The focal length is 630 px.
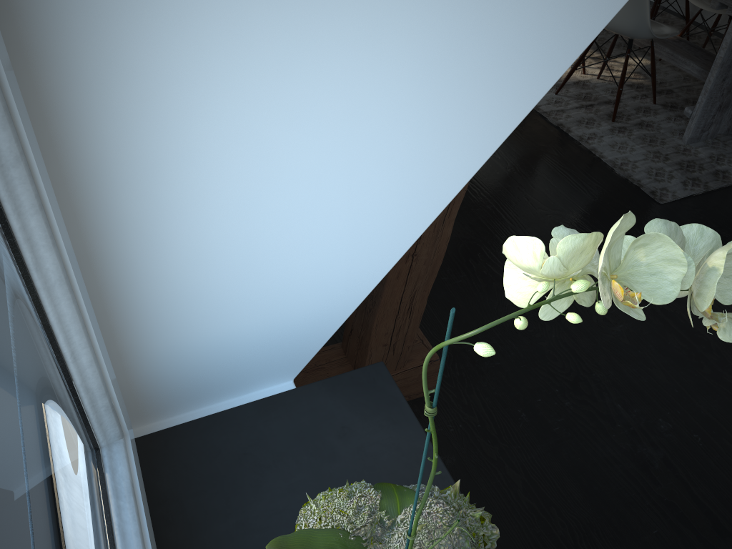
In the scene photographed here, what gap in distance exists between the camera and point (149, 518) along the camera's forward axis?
0.58 m

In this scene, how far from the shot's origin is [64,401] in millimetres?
4079

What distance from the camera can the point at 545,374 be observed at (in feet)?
6.73

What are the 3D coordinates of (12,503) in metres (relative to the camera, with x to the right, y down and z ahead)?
(-2.54, 1.64, 4.55)

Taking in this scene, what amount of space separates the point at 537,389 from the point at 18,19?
184cm

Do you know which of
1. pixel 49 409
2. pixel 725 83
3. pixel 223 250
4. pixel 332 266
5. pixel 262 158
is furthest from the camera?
pixel 49 409

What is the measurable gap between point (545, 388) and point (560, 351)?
7.2 inches

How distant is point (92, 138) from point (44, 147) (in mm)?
35

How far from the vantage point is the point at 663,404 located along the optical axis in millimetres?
1979

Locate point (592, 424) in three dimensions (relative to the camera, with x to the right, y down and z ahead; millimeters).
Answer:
(681, 453, 1908)

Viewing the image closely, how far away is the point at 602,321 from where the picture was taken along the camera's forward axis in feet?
7.37

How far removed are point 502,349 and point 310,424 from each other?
58.4 inches

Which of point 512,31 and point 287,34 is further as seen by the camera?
point 512,31

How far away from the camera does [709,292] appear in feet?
0.98

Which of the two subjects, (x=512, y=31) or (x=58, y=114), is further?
(x=512, y=31)

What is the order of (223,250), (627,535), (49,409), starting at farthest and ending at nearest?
(49,409) > (627,535) > (223,250)

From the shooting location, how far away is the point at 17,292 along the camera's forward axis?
4414 millimetres

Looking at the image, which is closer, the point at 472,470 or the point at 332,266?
the point at 332,266

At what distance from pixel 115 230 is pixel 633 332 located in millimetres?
2035

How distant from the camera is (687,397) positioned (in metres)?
2.00

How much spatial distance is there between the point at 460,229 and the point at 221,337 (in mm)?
2022

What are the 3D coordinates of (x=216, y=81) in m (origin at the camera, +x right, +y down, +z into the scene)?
(-0.12, -0.15, 0.50)

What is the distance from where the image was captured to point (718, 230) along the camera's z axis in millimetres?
2692
